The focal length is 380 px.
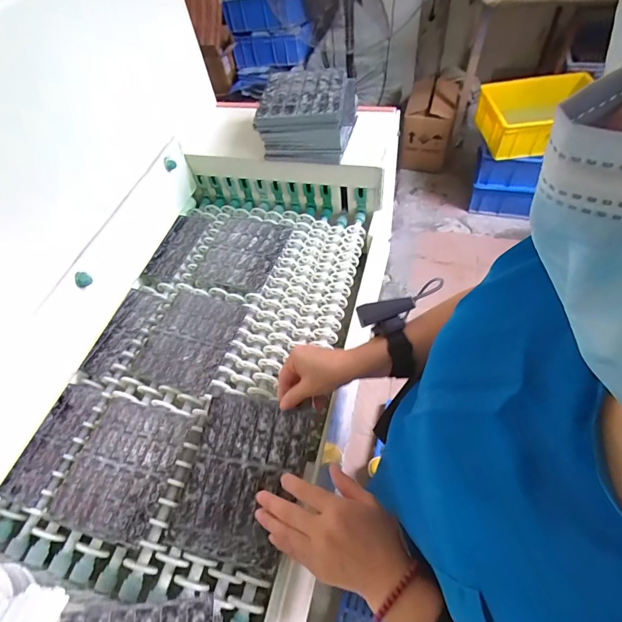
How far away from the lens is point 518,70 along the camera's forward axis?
218.1cm

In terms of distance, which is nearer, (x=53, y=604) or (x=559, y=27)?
(x=53, y=604)

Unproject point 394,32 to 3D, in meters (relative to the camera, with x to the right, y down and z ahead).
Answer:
(0.443, -1.481, 2.006)

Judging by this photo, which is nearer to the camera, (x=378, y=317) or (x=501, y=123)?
(x=378, y=317)

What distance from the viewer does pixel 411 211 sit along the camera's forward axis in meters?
2.063

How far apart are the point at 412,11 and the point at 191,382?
7.538 feet

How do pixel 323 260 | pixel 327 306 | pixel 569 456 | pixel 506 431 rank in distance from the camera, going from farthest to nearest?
pixel 323 260, pixel 327 306, pixel 506 431, pixel 569 456

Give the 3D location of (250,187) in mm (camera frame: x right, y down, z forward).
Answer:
(-131, -267, 818)

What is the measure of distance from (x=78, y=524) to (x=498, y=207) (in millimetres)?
2067

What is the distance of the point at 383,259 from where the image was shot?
1070mm

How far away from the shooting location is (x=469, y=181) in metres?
2.135

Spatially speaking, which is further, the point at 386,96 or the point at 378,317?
the point at 386,96

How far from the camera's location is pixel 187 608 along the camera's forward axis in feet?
1.116

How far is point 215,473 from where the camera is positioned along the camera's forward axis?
48.6cm

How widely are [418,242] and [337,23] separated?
1182 millimetres

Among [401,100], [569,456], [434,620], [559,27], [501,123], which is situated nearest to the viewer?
[569,456]

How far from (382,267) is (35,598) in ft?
3.130

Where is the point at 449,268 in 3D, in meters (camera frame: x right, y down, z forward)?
(0.700, -0.214, 1.909)

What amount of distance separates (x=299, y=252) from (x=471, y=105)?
6.126 ft

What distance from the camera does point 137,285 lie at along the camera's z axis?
2.359ft

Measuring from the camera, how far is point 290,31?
2.091 meters

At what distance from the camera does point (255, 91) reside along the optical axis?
2308 mm

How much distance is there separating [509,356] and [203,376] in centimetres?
45.6
